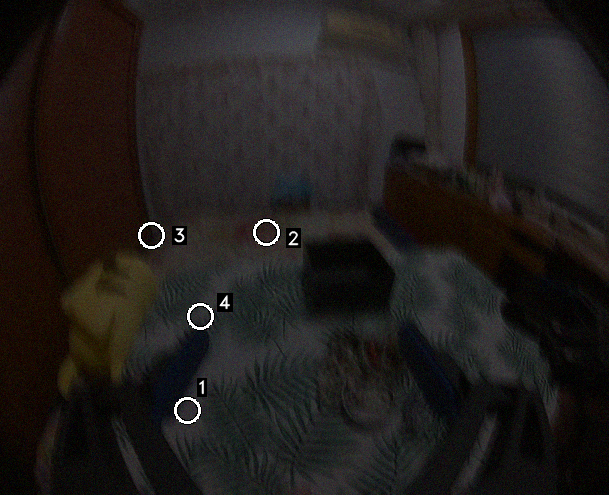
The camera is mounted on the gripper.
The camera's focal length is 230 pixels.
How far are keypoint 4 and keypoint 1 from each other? Looks like 15.8 centimeters.
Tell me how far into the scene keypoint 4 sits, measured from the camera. Its depth is about 33.0 centimeters.
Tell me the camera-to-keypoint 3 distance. Maybe 119.8 centimeters.
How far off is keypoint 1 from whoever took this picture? Looks like 19.7 centimeters.
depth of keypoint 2 It's about 128.0 centimeters away.
